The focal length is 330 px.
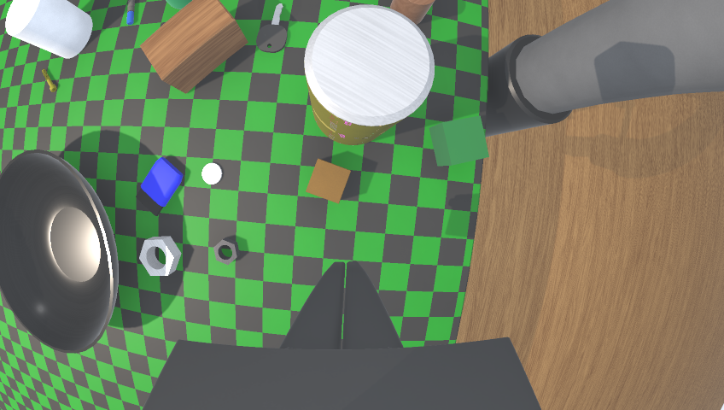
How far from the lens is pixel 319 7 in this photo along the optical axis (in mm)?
260

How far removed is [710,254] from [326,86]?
8.013ft

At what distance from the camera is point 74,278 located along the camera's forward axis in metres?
0.252

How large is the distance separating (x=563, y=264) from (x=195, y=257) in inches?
48.07

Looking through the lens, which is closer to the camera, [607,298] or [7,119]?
[7,119]

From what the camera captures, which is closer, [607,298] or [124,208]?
[124,208]

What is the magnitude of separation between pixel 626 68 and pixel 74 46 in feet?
1.502

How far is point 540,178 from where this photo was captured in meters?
1.033

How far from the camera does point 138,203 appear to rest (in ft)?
0.849

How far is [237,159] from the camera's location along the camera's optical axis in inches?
10.47

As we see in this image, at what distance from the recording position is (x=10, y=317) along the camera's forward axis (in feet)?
0.804

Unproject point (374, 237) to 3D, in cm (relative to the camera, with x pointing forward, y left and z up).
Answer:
(28.5, -1.1, -2.7)

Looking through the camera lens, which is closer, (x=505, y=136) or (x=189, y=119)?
(x=189, y=119)

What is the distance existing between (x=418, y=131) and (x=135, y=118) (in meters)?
0.258

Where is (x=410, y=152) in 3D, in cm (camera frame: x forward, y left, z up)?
(28.1, -4.1, 4.5)

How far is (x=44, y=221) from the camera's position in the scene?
0.240m

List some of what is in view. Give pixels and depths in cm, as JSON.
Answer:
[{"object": "key", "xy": [272, 34], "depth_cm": 25.5}, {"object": "cube", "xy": [328, 181], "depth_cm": 24.9}, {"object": "nut", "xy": [221, 255], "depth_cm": 26.6}, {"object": "block", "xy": [458, 141], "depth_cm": 25.0}, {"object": "plug", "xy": [159, 185], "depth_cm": 25.0}, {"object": "coin", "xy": [212, 173], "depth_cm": 26.3}]

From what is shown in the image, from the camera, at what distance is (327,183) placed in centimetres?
24.9
